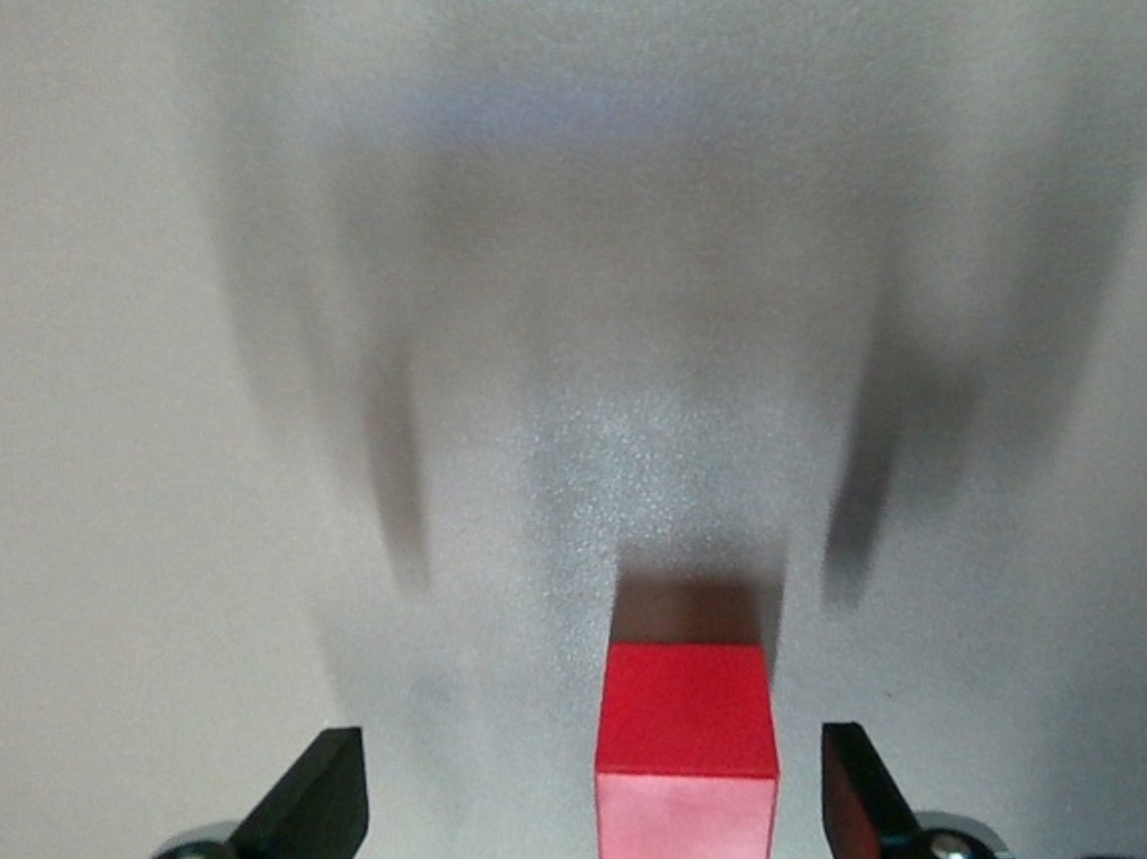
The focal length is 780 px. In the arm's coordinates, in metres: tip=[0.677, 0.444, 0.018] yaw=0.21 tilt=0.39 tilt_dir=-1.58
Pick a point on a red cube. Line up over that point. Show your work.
Red cube: pixel (687, 761)
Spot straight below the gripper: (593, 737)
Gap right in the image ≈ 0.020 m
Gap up in the image ≈ 0.009 m (measured parallel to the ground, though from here the point appears below the landing spot)
Image right, in the arm's axes = (cos(yaw), sin(yaw)) = (cos(0.21), sin(0.21)) = (0.978, 0.208)
Image up, in the arm's axes = (-sin(yaw), cos(yaw)) = (-0.208, 0.978)
Move = gap right × image right + gap up × image up = 0.020 × (0.978, 0.208) + 0.009 × (-0.208, 0.978) = (0.018, 0.013) m
Goal = tip + move = (0.677, 0.444) + (0.018, 0.013) = (0.695, 0.457) m
Distance to move = √(0.018² + 0.013²) = 0.022 m
Already lined up (within 0.02 m)? 0.022 ≥ 0.02, so no
